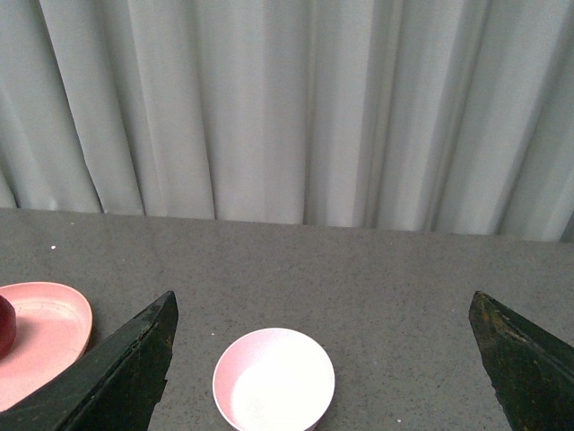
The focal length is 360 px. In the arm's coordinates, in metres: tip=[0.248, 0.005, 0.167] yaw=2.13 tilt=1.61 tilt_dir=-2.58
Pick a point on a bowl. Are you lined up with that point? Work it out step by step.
Bowl: pixel (273, 379)
Going straight down, the gripper lands: below the picture
Offset right in the picture ≈ -0.029 m
Offset up in the picture ≈ 0.197 m
Picture right, in the arm's axes = (cos(yaw), sin(yaw)) = (cos(2.13), sin(2.13)) = (-0.531, 0.848)
Picture up, in the arm's axes = (-sin(yaw), cos(yaw)) = (-0.848, -0.531)
Move = offset right * picture right + offset up * picture up = -0.029 * (-0.531, 0.848) + 0.197 * (-0.848, -0.531) = (-0.152, -0.129) m
Goal = tip + move = (0.248, 0.005) + (-0.152, -0.129) = (0.096, -0.124) m
Length of the move = sqrt((-0.152)^2 + (-0.129)^2) = 0.199 m
Lined up (within 0.02 m)? 0.199 >= 0.02, so no
